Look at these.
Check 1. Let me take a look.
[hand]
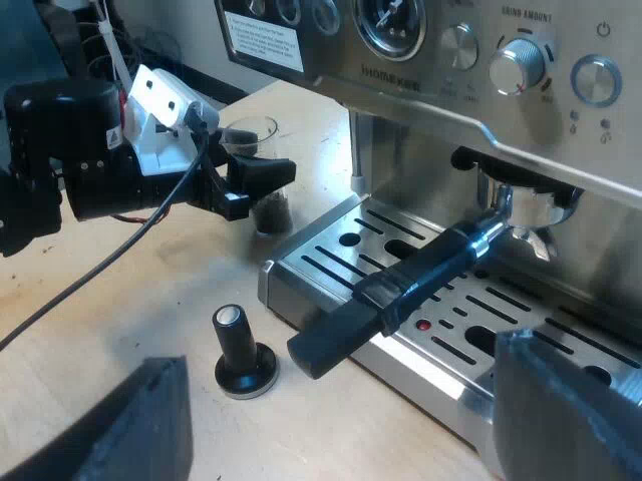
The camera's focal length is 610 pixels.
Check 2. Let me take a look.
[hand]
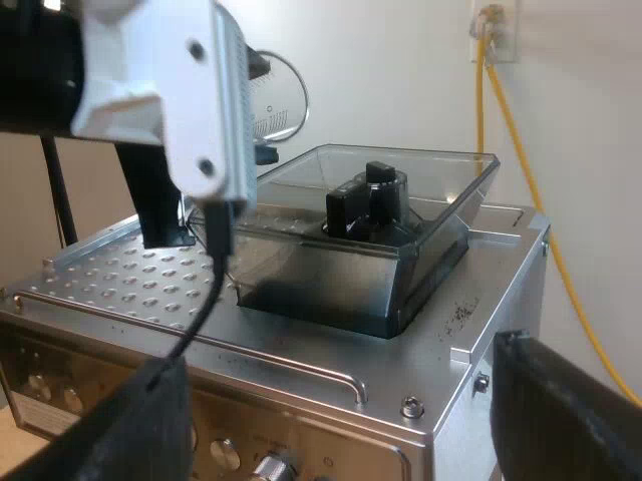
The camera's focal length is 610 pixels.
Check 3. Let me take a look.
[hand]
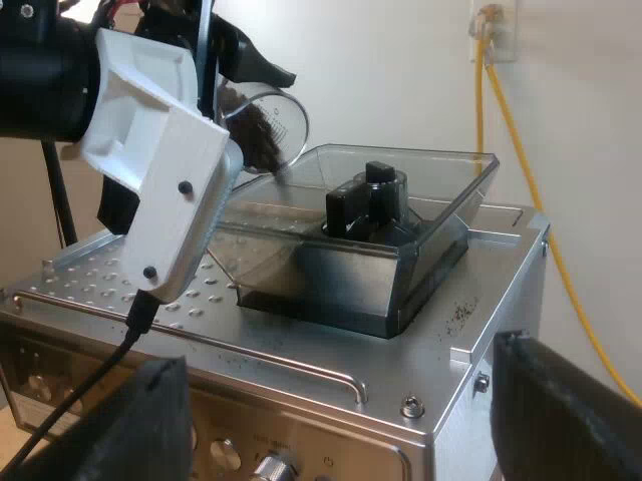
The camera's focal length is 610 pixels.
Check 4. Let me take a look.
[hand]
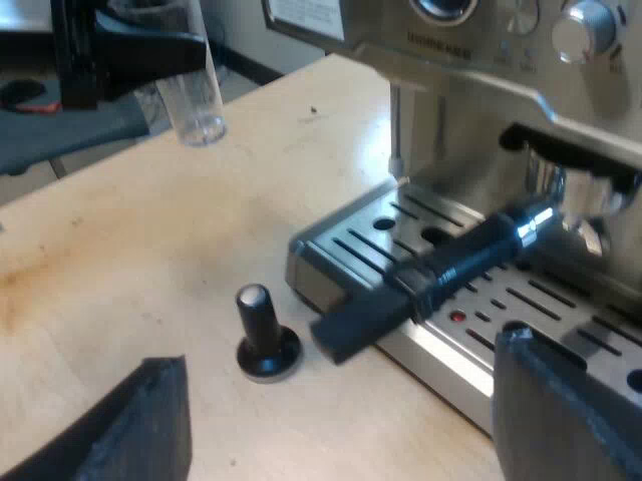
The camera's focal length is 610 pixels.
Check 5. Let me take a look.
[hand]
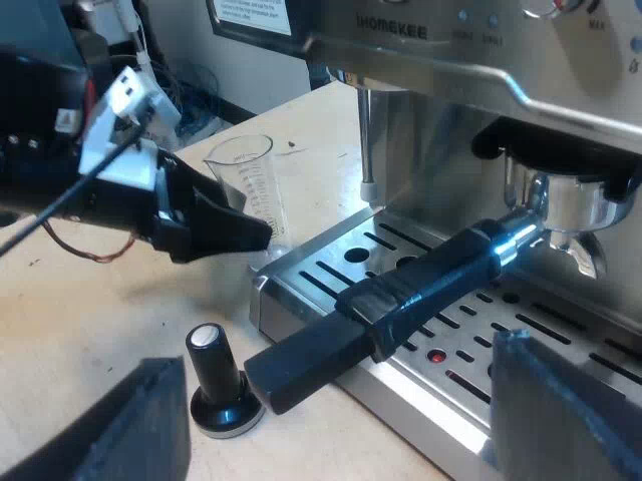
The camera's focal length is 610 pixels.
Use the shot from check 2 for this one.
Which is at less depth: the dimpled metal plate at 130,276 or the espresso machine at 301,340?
espresso machine
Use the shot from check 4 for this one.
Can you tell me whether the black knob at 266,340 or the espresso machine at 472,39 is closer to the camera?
espresso machine
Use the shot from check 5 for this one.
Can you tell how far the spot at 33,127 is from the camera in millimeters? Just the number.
395
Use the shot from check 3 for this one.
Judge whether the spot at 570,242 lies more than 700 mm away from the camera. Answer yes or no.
yes
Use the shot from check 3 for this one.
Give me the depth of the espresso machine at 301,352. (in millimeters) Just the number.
308
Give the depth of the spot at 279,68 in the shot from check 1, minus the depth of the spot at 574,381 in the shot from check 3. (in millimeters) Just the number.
285
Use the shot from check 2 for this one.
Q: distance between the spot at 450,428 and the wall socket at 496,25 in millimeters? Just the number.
912
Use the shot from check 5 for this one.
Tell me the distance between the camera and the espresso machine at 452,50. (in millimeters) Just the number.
222
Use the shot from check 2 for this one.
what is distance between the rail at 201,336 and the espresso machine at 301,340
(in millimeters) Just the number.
53
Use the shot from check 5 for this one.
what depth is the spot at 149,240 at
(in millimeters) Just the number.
450
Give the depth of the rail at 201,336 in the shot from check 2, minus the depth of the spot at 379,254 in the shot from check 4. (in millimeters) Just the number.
-145
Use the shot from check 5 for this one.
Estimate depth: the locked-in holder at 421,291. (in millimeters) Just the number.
253
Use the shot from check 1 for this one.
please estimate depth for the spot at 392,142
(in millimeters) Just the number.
499
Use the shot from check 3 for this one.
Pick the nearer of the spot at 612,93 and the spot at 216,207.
spot at 216,207
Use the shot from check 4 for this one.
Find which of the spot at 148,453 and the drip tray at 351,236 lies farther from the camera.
drip tray at 351,236
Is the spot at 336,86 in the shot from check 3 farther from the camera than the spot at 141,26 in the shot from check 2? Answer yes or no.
yes
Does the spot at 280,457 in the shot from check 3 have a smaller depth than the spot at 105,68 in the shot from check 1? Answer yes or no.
yes
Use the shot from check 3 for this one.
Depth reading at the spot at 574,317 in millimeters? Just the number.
1135
